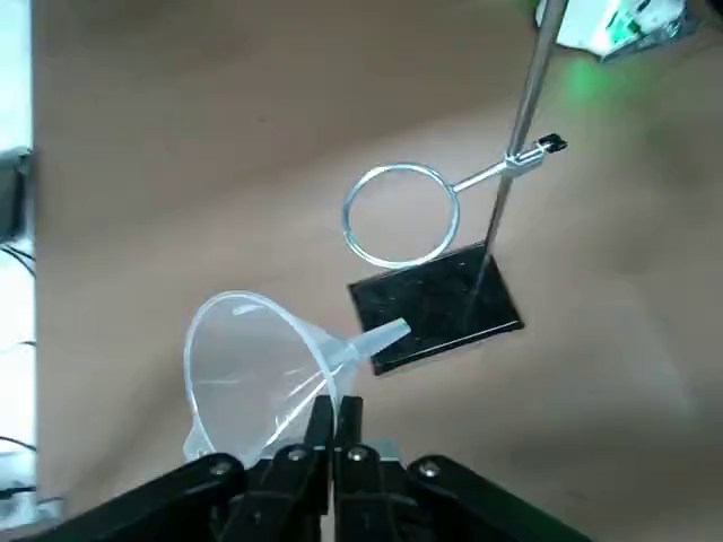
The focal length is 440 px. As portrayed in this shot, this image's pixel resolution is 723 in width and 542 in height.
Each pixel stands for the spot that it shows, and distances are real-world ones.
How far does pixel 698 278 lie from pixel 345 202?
1.613 feet

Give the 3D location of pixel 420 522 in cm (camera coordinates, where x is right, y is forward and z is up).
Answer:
(1.3, 10.1, -5.7)

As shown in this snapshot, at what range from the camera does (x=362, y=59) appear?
2.530ft

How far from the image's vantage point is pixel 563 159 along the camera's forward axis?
2.150 feet

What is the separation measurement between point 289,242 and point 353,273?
0.114 metres

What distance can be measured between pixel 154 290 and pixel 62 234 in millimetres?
218

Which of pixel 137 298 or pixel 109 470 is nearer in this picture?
pixel 109 470

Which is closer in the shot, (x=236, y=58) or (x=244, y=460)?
(x=244, y=460)

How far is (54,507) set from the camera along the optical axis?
0.585 meters

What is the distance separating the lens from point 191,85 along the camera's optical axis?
809mm

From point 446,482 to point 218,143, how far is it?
30.02 inches

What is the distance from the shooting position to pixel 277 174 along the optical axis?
0.717 meters

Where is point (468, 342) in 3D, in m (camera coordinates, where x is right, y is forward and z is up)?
(0.140, 0.586, -0.087)

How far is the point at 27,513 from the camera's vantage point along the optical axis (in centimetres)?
58.9

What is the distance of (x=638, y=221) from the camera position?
608mm

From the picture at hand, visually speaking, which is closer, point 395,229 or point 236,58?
point 395,229

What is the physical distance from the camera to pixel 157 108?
2.627ft
